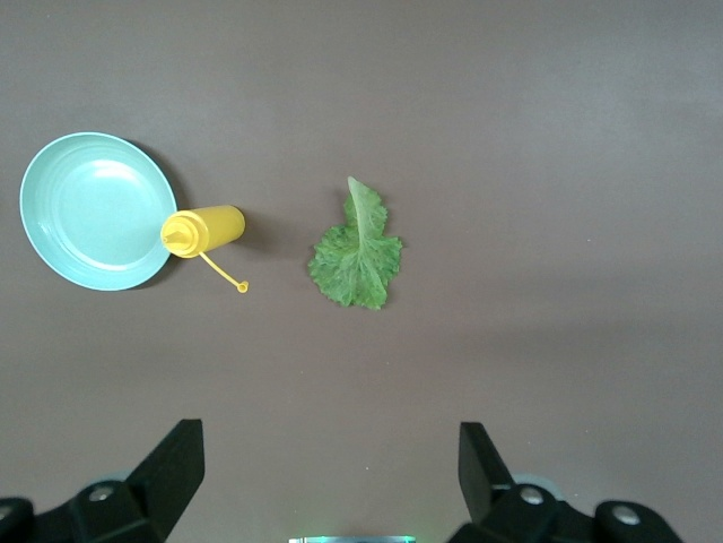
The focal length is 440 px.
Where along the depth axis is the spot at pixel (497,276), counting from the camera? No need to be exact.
58 cm
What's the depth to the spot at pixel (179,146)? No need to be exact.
55 cm
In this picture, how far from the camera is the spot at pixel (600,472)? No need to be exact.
64 cm
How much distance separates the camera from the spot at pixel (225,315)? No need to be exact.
60 cm
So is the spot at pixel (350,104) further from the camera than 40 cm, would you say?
yes
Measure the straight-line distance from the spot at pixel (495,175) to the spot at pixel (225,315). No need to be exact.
40 cm
